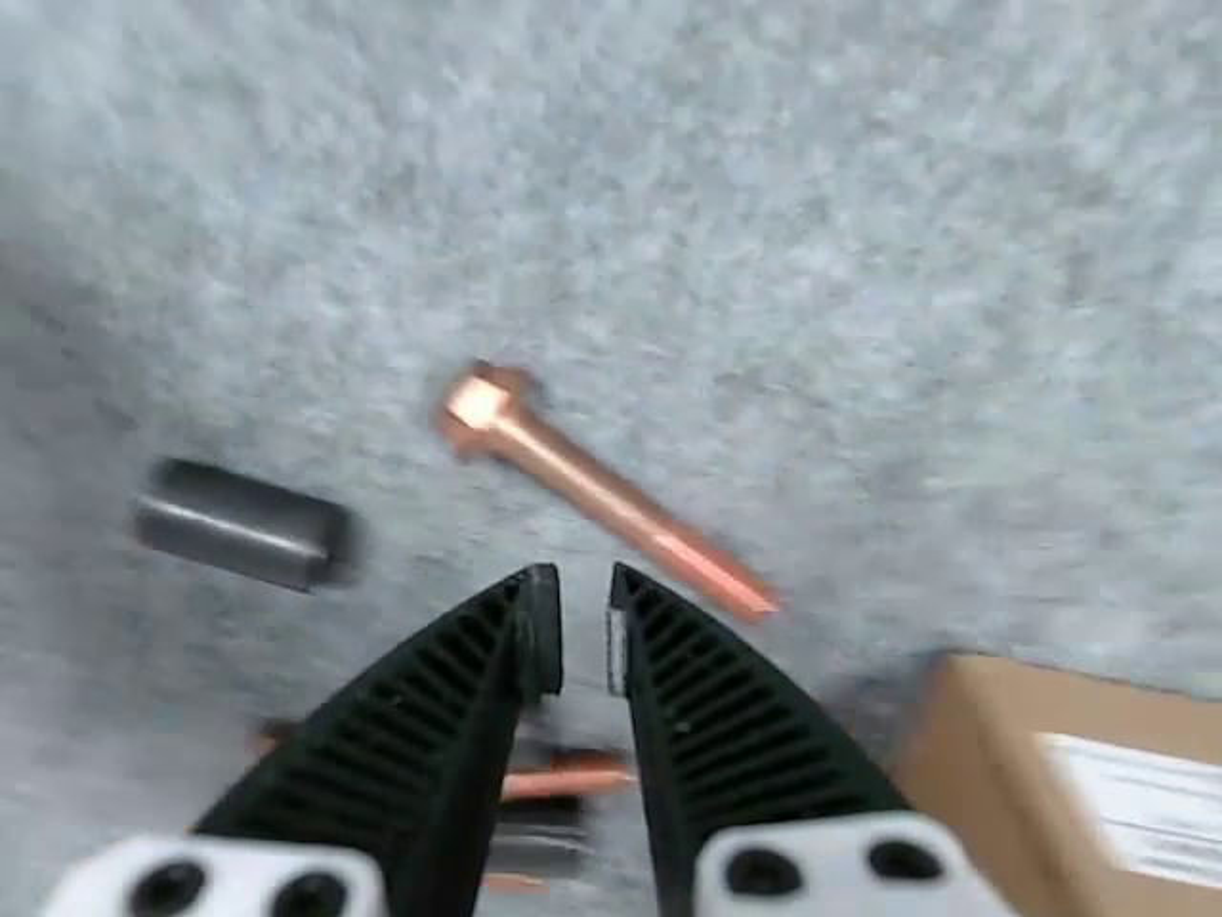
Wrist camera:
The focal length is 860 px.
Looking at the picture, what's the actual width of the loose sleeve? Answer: 1.7 centimetres
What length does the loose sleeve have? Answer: 4.1 centimetres
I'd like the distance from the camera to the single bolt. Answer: 15.3 centimetres
